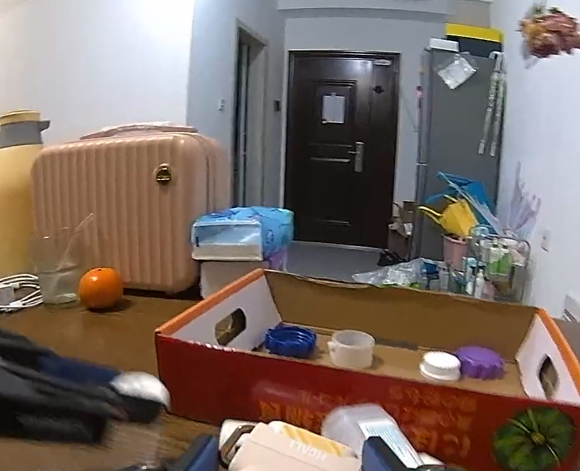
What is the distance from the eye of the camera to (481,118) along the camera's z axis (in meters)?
2.827

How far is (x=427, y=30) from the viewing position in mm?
4321

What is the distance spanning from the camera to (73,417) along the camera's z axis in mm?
161

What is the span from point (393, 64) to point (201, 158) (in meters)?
4.373

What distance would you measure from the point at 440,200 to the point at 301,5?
2.759m

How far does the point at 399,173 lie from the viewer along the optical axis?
4.672 meters

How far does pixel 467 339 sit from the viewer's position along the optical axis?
474 millimetres

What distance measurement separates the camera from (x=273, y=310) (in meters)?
0.533

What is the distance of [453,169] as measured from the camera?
2.931 metres

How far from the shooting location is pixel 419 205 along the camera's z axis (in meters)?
3.043

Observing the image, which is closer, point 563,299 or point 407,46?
point 563,299

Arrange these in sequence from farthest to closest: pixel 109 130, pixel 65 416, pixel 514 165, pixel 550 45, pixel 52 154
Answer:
1. pixel 514 165
2. pixel 109 130
3. pixel 52 154
4. pixel 550 45
5. pixel 65 416

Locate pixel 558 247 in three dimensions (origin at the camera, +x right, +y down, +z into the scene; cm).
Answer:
(101.7, 0.0, 156.1)

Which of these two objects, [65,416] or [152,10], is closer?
[65,416]

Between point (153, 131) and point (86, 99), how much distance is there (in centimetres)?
269.4

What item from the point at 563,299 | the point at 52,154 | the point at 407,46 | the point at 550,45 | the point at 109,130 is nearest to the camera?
the point at 550,45

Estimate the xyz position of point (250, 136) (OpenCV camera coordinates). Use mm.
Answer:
(-356, -922, 4226)

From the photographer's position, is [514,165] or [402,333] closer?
[402,333]

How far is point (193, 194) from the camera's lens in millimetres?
621

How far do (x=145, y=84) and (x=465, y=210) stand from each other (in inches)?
83.79

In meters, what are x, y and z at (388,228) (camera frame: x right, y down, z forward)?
(1.008, -0.085, 4.729)

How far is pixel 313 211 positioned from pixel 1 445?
4.696 meters

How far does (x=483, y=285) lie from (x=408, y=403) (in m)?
1.903
